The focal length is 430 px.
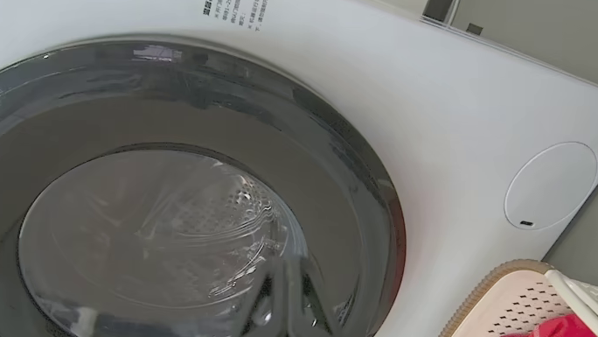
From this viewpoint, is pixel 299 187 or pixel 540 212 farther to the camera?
pixel 540 212

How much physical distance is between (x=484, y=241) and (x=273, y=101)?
1.119ft

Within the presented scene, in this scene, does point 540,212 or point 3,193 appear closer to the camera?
point 3,193

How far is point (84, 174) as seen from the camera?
0.412 metres

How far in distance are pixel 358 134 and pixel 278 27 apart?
0.384 feet

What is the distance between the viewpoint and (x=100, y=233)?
46.3 centimetres

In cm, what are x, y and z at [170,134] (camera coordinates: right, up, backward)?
(-11.2, 2.9, -37.9)

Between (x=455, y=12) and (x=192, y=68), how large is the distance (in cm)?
82.7

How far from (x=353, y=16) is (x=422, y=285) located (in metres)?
0.339

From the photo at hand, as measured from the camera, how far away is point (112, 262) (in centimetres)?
48.6

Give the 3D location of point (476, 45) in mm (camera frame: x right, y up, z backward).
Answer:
(173, 119, -449)

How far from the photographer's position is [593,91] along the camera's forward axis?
19.52 inches

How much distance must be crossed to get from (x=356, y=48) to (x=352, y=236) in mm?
183

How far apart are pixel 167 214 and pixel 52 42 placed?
0.200m

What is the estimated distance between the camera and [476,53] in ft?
1.479

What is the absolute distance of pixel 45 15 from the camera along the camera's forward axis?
36.0cm

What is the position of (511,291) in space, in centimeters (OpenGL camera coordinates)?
(23.8, -13.8, -47.5)

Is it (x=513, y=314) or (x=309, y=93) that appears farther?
(x=513, y=314)

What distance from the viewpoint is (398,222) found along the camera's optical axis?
1.491 ft

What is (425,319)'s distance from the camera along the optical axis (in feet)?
1.887

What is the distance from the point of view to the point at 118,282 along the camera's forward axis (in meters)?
0.499
